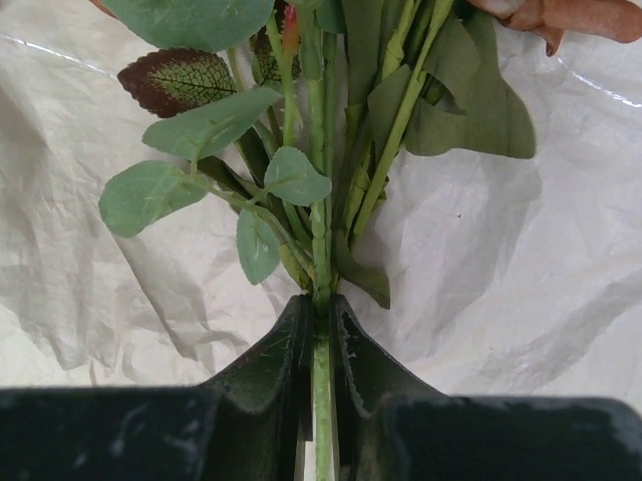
Prompt: is the gripper right of the bouquet
[a] No [b] Yes
Response: [a]

Prompt: So how far away from us is the bouquet in this picture?
[a] 206 mm [b] 120 mm
Response: [b]

Prompt: Quick one: fingertip distance to the paper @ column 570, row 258?
[a] 397 mm [b] 81 mm [c] 234 mm [d] 137 mm
Response: [b]

